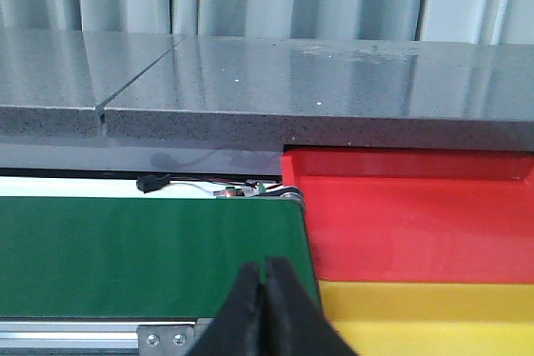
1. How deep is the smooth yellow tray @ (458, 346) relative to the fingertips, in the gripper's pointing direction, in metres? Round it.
0.19
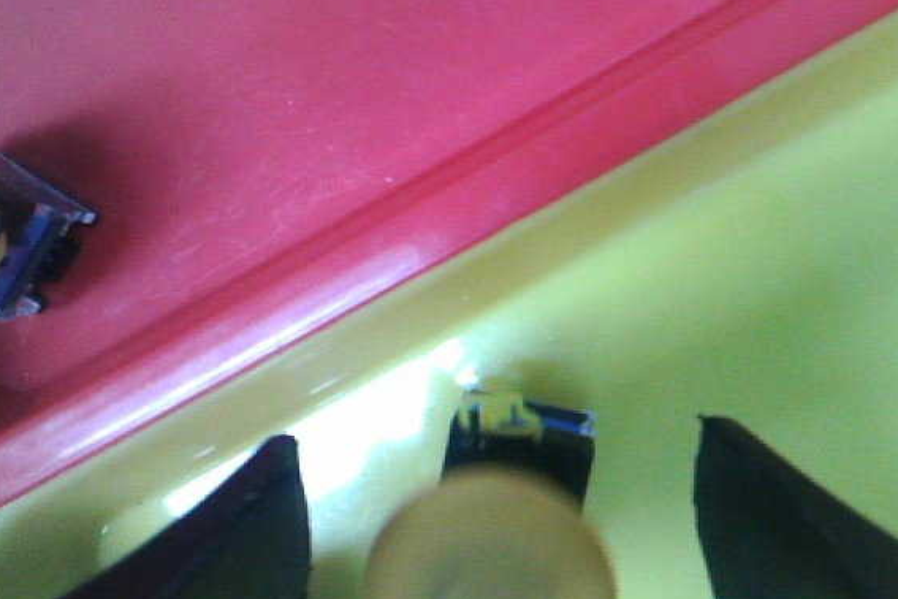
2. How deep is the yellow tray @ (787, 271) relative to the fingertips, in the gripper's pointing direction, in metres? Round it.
0.08
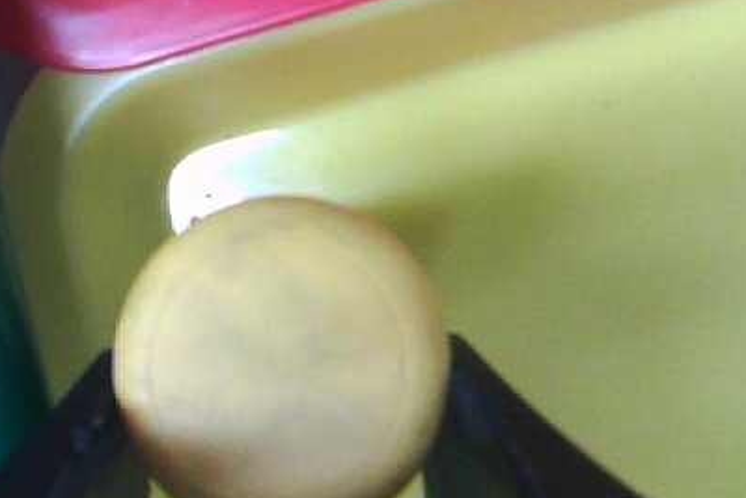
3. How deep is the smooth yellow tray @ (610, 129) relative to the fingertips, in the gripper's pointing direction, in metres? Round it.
0.08
